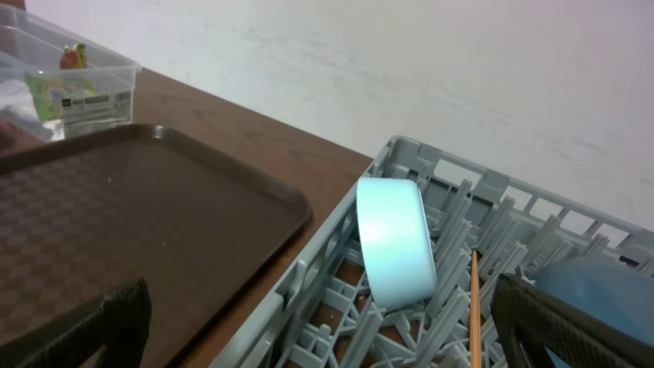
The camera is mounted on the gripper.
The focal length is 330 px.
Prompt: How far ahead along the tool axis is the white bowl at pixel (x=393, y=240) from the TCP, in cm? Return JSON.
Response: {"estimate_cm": 13.1}

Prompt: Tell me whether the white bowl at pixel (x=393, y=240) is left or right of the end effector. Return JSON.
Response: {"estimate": "right"}

